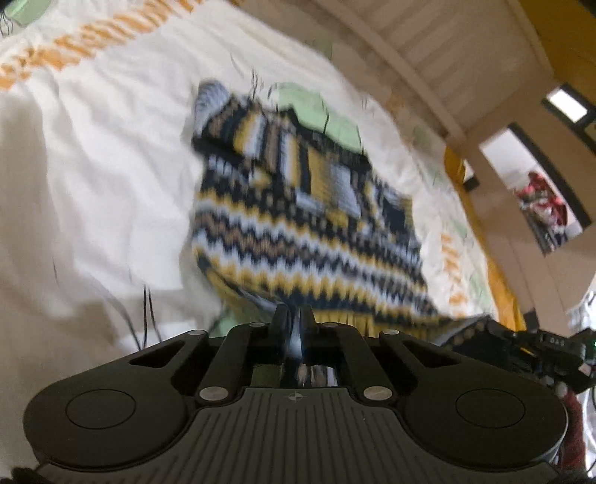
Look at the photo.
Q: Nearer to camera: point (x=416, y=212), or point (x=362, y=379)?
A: It's point (x=362, y=379).
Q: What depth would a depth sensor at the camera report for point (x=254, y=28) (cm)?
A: I'd say 50.2cm.
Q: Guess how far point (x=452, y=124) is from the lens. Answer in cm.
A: Somewhere near 119.7cm.
